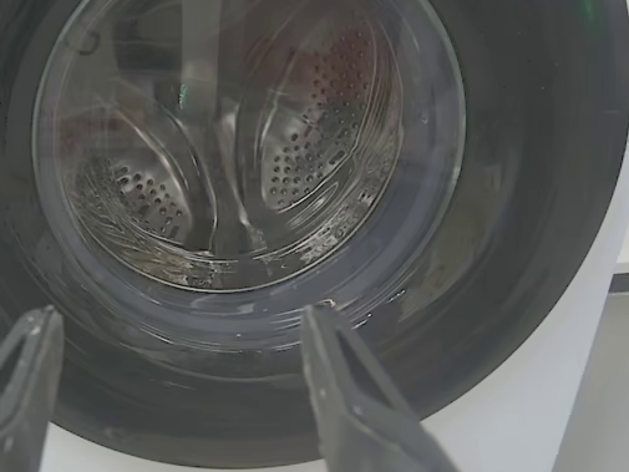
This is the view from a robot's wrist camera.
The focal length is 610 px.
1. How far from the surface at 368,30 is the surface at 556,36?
0.121 metres.
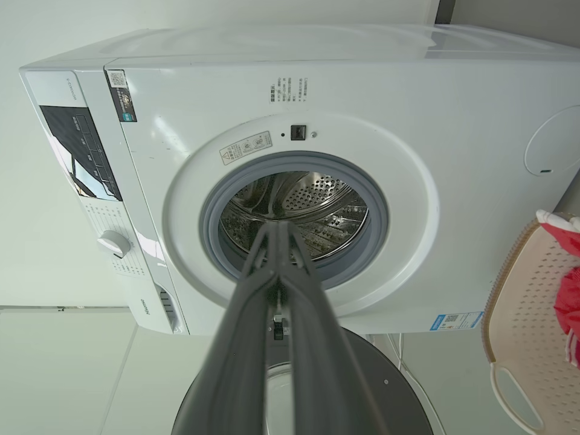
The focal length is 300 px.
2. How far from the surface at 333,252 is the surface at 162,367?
1.055 metres.
